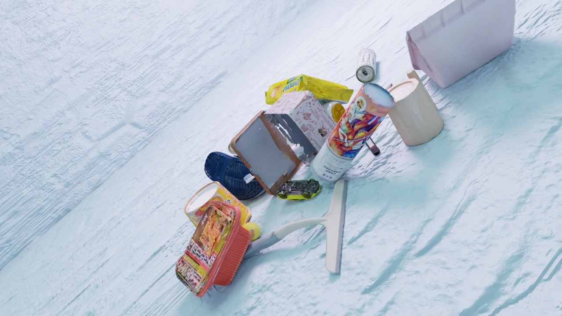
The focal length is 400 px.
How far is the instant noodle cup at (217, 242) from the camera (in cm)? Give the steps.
Edge pixels: (239, 207), (192, 293)
Actual span parallel to the image plane ~ 20.1 cm
Apparent span = sqrt((239 - 192)**2 + (293 - 207)**2) = 98 px
Depth = focal length * actual span / apparent span = 400 * 20.1 / 98 = 82.0 cm
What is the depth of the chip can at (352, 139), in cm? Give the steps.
Edge pixels: (383, 88), (318, 177)
Actual span parallel to the image plane ~ 21.6 cm
Apparent span = sqrt((383 - 318)**2 + (177 - 88)**2) = 110 px
Depth = focal length * actual span / apparent span = 400 * 21.6 / 110 = 78.5 cm
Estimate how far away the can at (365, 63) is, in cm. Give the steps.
Edge pixels: (367, 47), (364, 82)
Actual span parallel to the image plane ~ 10.6 cm
Apparent span = sqrt((367 - 364)**2 + (82 - 47)**2) = 35 px
Depth = focal length * actual span / apparent span = 400 * 10.6 / 35 = 121.1 cm
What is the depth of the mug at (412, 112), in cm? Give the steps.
Edge pixels: (397, 83), (429, 140)
Actual span parallel to the image plane ~ 12.9 cm
Apparent span = sqrt((429 - 397)**2 + (140 - 83)**2) = 65 px
Depth = focal length * actual span / apparent span = 400 * 12.9 / 65 = 79.4 cm
